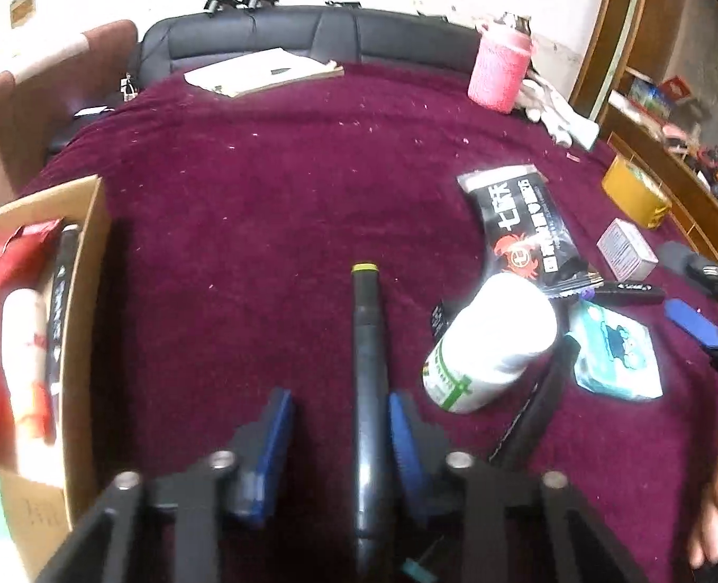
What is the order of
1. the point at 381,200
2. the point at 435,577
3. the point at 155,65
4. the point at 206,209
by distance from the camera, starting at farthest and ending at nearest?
1. the point at 155,65
2. the point at 381,200
3. the point at 206,209
4. the point at 435,577

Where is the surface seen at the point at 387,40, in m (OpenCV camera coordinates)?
(0.133, -1.041, 1.046)

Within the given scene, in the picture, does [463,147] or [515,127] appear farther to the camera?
[515,127]

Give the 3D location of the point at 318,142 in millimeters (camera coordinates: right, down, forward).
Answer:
(-34, -130, 260)

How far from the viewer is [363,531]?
3.36 inches

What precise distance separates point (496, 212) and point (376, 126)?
18.1 cm

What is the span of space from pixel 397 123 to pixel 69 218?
1.019ft

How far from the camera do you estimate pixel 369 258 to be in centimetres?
17.9

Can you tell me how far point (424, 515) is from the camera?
2.34 inches

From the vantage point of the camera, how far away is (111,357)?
11.9 centimetres

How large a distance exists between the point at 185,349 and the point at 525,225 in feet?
0.60

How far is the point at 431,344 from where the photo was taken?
0.494 ft

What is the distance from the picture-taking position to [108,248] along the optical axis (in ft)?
0.52

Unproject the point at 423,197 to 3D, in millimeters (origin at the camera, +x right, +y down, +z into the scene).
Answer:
(47, -68, 226)

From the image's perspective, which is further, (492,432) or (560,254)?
(560,254)

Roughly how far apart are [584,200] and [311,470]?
1.216 ft

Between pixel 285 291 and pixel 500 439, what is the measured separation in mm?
123

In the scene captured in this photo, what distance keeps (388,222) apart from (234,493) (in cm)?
17.3

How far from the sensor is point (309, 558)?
86mm

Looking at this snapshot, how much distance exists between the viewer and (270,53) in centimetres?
44.4

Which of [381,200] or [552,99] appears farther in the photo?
[552,99]

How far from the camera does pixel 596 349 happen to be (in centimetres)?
14.4

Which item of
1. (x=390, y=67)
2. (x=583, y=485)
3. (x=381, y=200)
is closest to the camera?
(x=583, y=485)
